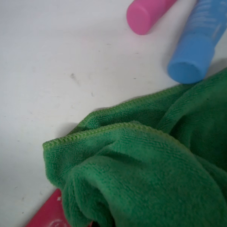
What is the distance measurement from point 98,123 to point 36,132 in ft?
0.225

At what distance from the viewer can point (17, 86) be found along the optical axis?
5.67 inches

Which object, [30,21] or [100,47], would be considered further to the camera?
[30,21]

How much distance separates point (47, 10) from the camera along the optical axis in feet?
0.552

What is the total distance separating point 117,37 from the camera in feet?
0.459

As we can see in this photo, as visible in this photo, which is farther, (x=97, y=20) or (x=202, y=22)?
(x=97, y=20)

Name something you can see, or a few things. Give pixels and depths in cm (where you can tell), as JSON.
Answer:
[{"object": "cloth", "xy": [159, 167]}, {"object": "red tube", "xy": [49, 214], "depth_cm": 10.0}]

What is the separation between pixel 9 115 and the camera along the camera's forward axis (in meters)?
0.136

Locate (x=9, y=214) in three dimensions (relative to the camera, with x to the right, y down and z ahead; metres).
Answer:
(-0.095, 0.086, 0.111)

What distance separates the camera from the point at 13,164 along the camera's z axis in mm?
121

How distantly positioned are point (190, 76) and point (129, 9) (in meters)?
0.078

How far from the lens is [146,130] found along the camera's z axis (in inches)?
3.21

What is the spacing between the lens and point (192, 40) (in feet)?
0.329

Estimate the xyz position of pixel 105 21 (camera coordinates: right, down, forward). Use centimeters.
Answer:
(-0.9, -10.0, 14.7)

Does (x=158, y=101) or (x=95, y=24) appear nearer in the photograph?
(x=158, y=101)

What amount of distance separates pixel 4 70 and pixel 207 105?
0.719 feet

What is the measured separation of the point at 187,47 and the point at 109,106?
75 millimetres

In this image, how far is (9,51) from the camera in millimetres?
161
